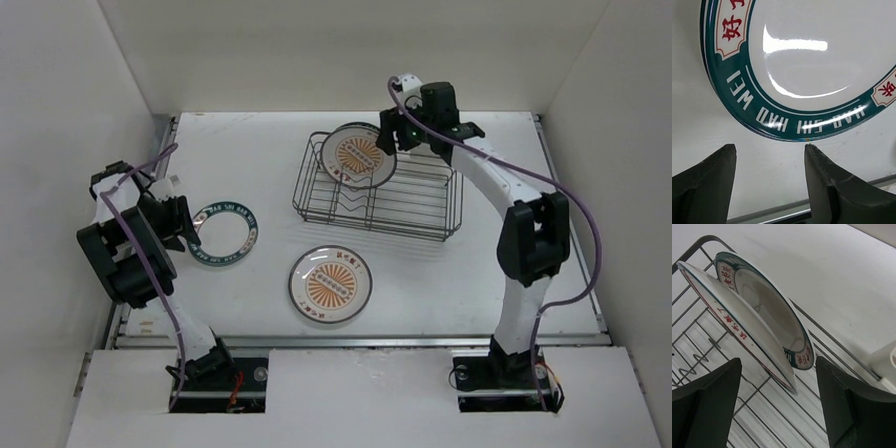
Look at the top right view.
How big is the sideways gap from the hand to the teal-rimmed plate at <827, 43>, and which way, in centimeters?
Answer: 4.1 centimeters to the right
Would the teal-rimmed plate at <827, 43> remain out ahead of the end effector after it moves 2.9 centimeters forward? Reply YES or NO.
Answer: YES
